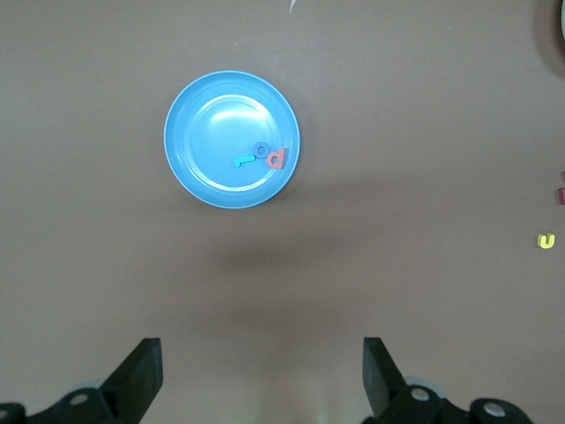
Seen from the camera, the spot at pixel column 356, row 374 lies at a depth of 63.1 cm.
The estimated distance from the spot at pixel column 356, row 374 to the spot at pixel column 550, row 140 is 51.1 cm.
Looking through the camera, the spot at pixel column 61, row 269 is about 56.7 cm away.
The distance from the camera to the spot at pixel column 113, row 161 is 52.5 cm.
The distance separating the spot at pixel column 306, row 193 and the spot at pixel column 61, row 269 is roughly 42.9 cm.
The segment joining the spot at pixel column 56, row 387 and the spot at pixel column 113, row 161 has a length of 44.0 cm.
Seen from the camera, the spot at pixel column 364, row 279 lies at a depth of 58.5 cm.
Checking the spot at pixel column 56, row 387 against the spot at pixel column 550, row 140, the farther from the camera turns out to be the spot at pixel column 56, row 387.
